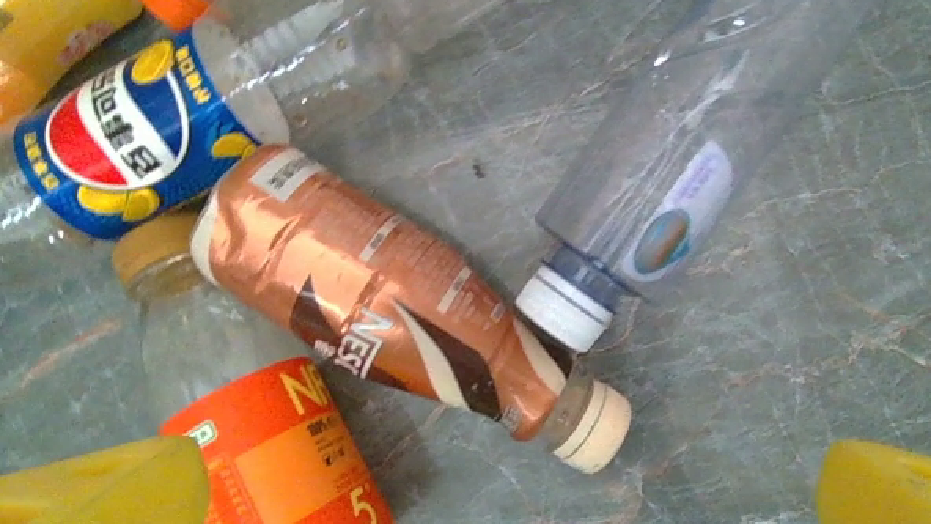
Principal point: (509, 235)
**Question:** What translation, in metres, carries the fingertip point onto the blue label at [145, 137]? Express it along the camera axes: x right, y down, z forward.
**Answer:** -0.128, -0.070, 0.121

